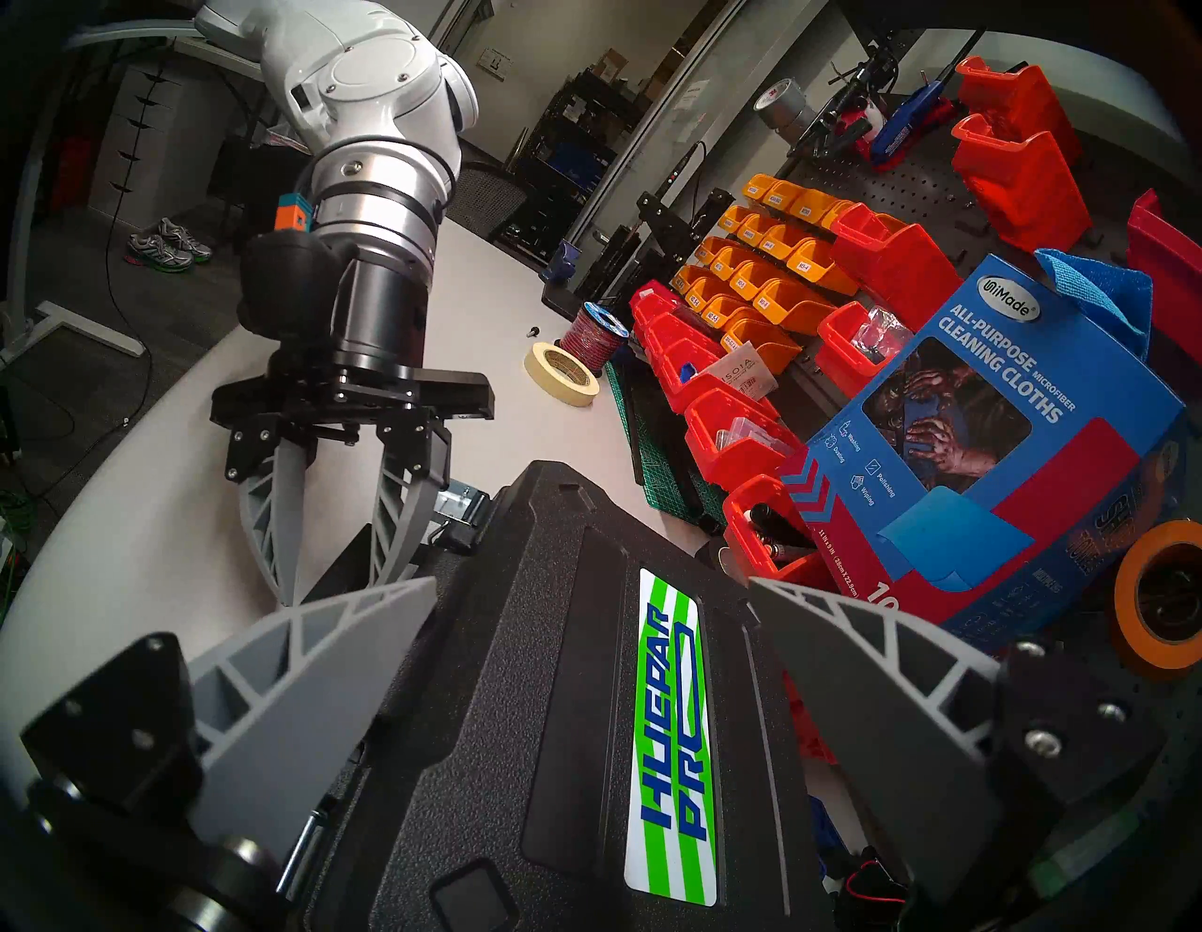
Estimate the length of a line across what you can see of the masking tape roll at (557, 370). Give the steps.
Real span ≈ 11.1 cm
Edges: (528, 352), (594, 397)
Span in pixels = √((594 - 528)² + (397 - 352)²) = 80 px
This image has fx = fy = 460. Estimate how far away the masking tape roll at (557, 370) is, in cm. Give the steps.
Depth = focal length · real span / span in pixels = 460 · 11.1 / 80 = 63.8 cm
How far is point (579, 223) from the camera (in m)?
2.317
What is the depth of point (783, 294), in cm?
68.0
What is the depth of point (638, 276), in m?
0.973
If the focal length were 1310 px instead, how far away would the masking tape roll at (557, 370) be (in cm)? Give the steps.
Depth = focal length · real span / span in pixels = 1310 · 11.1 / 80 = 181.8 cm
